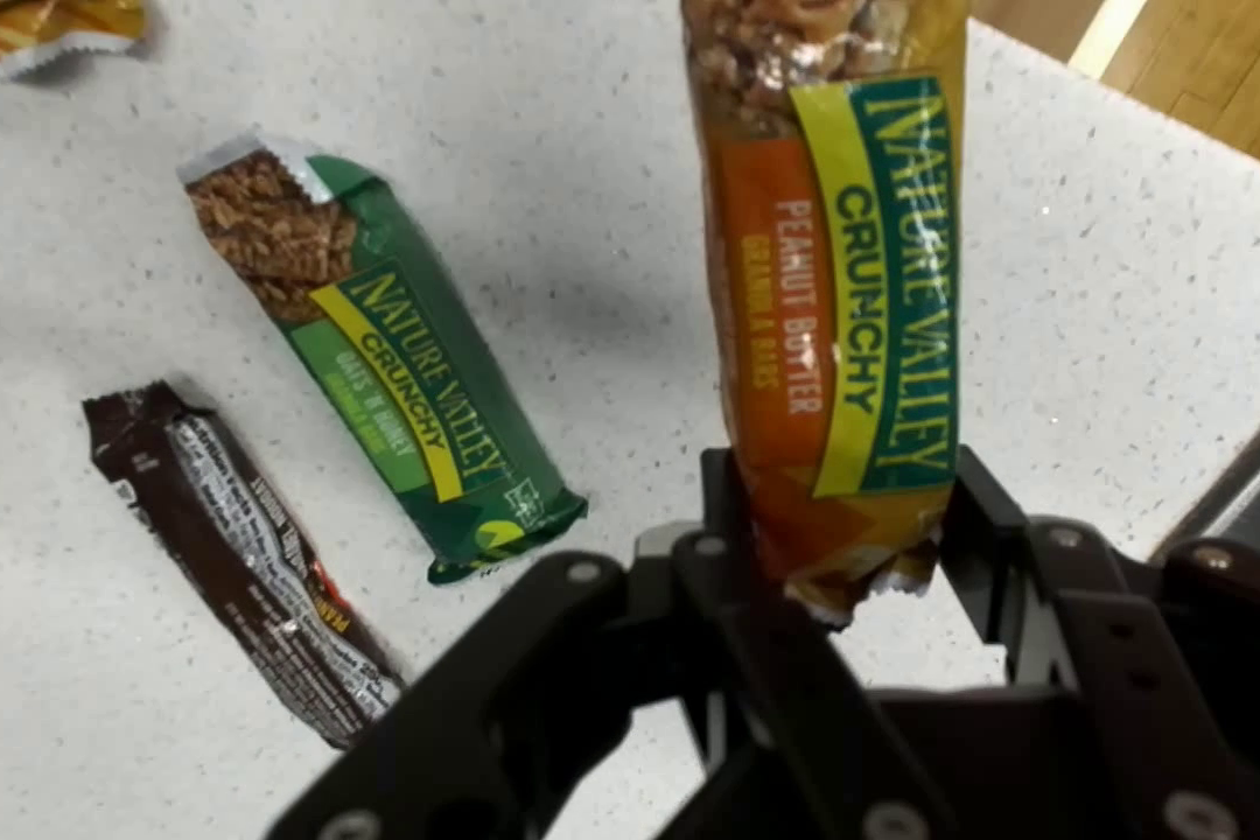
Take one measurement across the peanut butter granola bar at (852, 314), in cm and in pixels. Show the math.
Physical size: about 3.8 cm
Endpoints: (714, 314), (957, 314)
Size in the image = 957 - 714 = 243 px
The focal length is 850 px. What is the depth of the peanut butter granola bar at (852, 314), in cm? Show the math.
Depth = focal length * physical size / size in the image = 850 * 3.8 / 243 = 13.3 cm
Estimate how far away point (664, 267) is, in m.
0.235
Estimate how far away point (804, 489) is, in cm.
14.1
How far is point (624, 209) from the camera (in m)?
0.228
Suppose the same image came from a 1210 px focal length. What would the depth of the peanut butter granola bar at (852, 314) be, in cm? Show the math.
Depth = focal length * physical size / size in the image = 1210 * 3.8 / 243 = 18.9 cm
